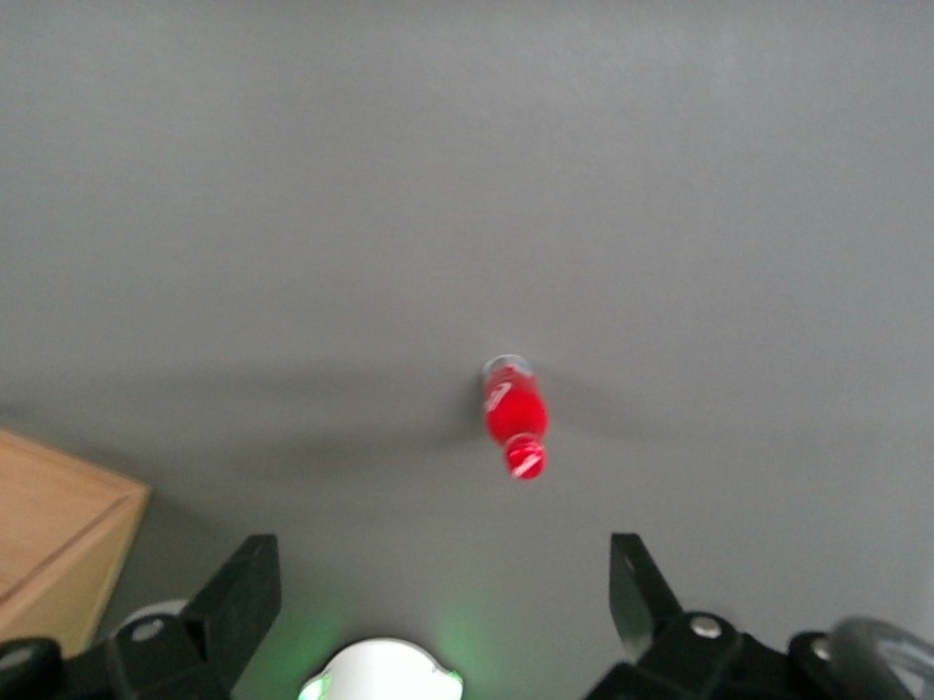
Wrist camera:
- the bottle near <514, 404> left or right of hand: Right.
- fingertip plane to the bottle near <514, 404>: 11in.
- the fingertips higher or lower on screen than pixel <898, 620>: Higher.
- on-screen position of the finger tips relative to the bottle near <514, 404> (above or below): Below.
